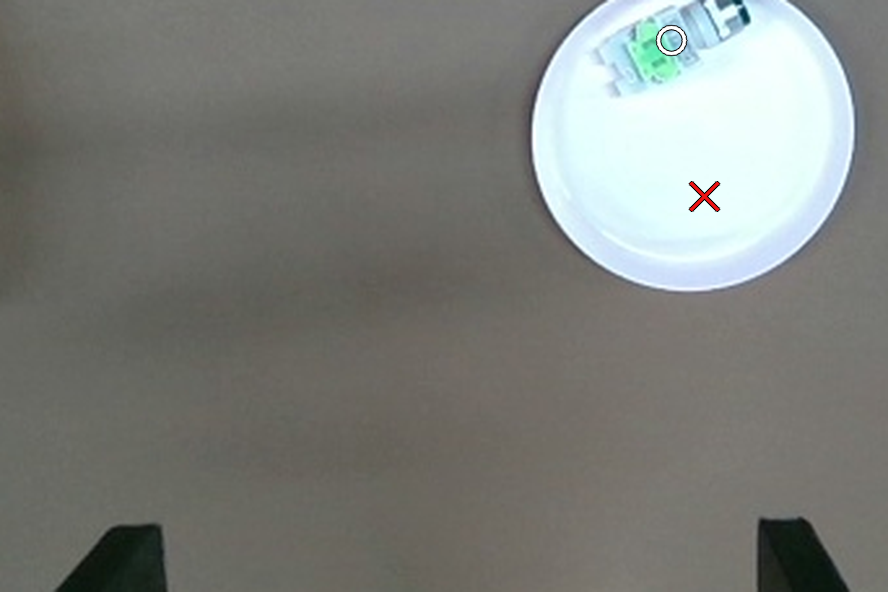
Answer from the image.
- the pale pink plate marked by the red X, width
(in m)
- 0.186 meters
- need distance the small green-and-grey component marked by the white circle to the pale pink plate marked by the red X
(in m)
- 0.102 meters
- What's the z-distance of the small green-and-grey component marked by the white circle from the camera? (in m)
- 0.553 meters
